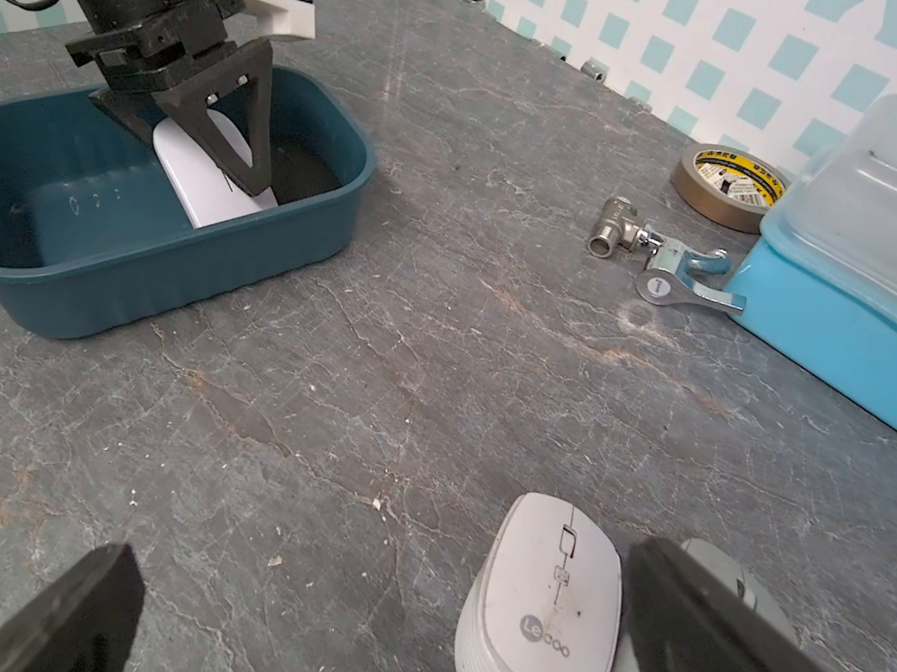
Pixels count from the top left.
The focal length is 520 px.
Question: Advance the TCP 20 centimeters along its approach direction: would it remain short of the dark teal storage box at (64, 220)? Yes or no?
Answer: yes

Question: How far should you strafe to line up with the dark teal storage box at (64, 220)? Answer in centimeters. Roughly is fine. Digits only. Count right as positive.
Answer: -23

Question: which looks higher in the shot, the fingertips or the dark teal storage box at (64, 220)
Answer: the dark teal storage box at (64, 220)

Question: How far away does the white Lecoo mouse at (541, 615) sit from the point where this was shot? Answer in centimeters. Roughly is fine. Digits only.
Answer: 22

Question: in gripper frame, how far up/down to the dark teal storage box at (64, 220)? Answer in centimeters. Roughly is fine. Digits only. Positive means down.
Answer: 4

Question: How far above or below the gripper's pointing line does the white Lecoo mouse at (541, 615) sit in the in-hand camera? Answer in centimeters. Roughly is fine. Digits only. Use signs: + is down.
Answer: 12

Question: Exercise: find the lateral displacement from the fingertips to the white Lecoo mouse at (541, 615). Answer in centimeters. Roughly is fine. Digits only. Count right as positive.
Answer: 6

